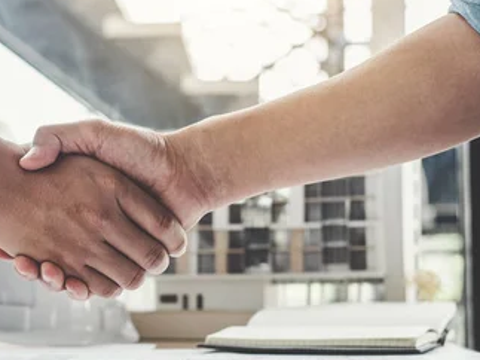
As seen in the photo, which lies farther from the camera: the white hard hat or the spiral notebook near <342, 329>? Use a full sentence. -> Comparing the spiral notebook near <342, 329> and the white hard hat, the more distant object is the white hard hat.
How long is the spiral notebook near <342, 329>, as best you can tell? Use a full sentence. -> Judging from the image, the spiral notebook near <342, 329> is about 0.24 metres long.
